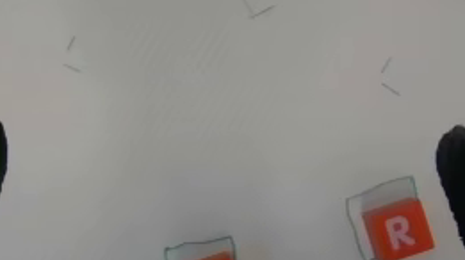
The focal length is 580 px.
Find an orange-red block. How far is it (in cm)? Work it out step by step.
Position in the image: (399, 234)
Edges: (369, 239), (427, 221)
Size in the image = sqrt((427 - 369)^2 + (239 - 221)^2) = 61 px
Actual size: about 3.3 cm
Distance from the camera = focal length * actual size / size in the image = 580 * 3.3 / 61 = 31.4 cm
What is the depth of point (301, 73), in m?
0.334
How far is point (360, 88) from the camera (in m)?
0.335
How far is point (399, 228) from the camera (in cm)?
31.9
